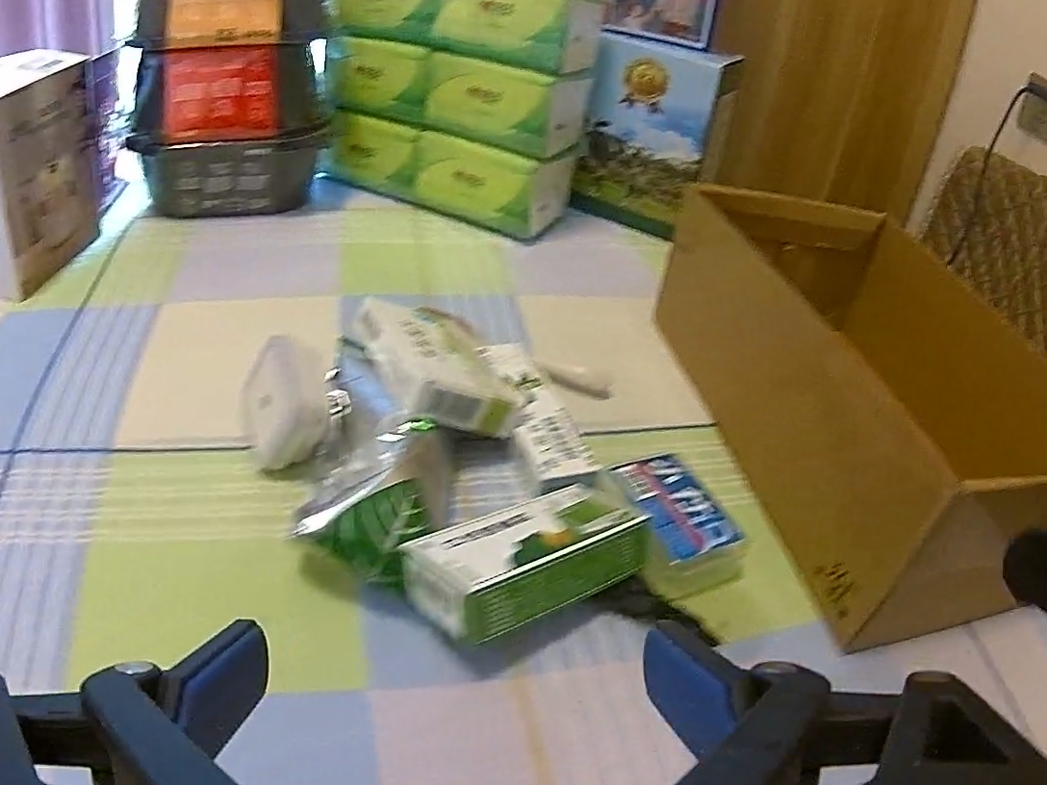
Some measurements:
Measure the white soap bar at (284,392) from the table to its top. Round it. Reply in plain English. I'd say 6 centimeters.
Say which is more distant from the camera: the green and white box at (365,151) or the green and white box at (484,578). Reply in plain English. The green and white box at (365,151) is farther.
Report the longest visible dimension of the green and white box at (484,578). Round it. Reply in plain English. It comes to about 12 centimeters.
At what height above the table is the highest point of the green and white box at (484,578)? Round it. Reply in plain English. Its top is 5 centimeters up.
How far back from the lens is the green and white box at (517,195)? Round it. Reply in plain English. About 64 centimeters from the camera.
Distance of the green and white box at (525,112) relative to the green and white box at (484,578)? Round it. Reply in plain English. approx 46 centimeters
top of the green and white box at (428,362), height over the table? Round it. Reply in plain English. Its top is 6 centimeters up.
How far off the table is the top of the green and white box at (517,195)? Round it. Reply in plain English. Its top is 7 centimeters up.
